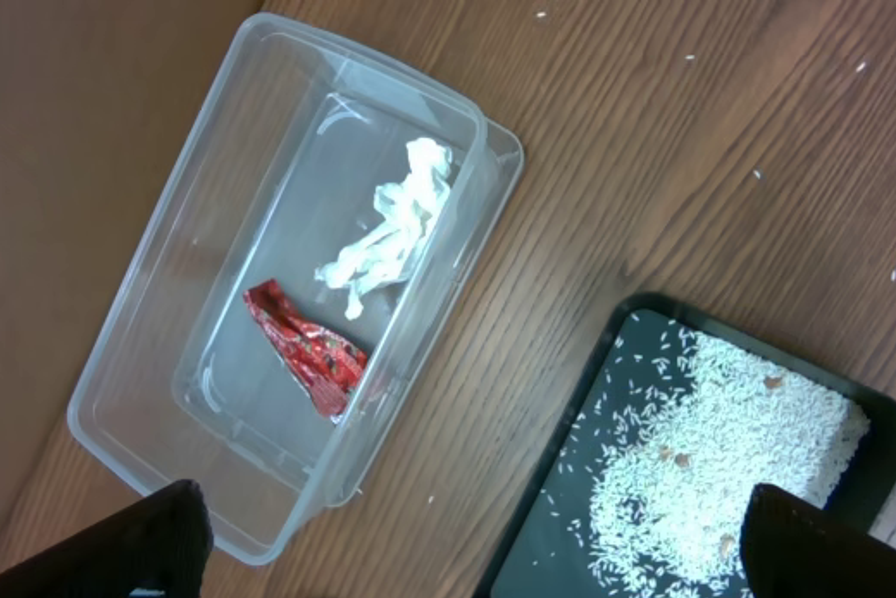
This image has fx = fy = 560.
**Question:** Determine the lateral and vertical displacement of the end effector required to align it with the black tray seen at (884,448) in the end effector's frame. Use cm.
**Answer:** Go 25.4 cm right and 15.1 cm down.

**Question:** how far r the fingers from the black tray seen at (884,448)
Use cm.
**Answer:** Looks like 36.0 cm.

